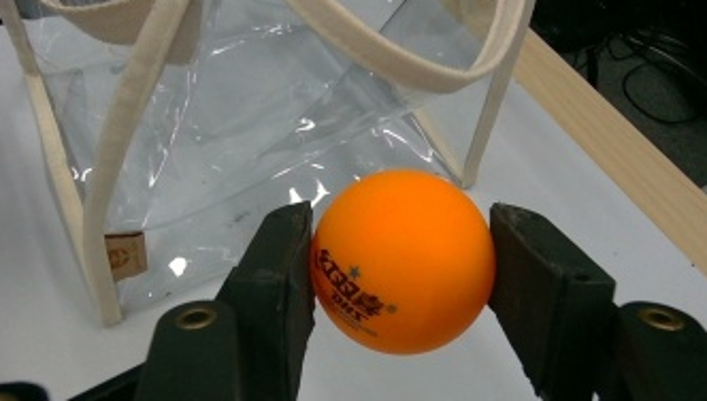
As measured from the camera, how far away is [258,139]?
1.095 ft

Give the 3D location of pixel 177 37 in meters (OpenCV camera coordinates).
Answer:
(-0.059, -0.054, 0.156)

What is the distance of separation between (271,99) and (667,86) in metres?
1.598

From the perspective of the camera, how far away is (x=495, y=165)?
1.151ft

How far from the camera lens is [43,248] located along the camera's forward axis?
0.872 feet

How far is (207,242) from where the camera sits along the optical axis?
11.11 inches

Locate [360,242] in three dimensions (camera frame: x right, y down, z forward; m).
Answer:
(0.001, 0.007, 0.076)

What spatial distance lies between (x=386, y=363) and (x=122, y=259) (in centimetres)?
14.9

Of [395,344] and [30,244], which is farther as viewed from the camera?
[30,244]

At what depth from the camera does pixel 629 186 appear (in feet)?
1.263

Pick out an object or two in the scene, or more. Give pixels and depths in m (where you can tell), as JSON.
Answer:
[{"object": "clear bag", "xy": [265, 97]}, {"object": "orange ball", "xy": [403, 261], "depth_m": 0.073}]

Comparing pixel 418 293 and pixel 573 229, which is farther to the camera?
pixel 573 229

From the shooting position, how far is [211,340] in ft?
0.203

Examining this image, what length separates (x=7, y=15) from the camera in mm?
289

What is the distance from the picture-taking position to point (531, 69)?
45.7 cm

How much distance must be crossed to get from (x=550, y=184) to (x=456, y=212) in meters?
0.299

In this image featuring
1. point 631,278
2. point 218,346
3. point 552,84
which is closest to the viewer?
point 218,346

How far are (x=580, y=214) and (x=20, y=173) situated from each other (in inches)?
14.85
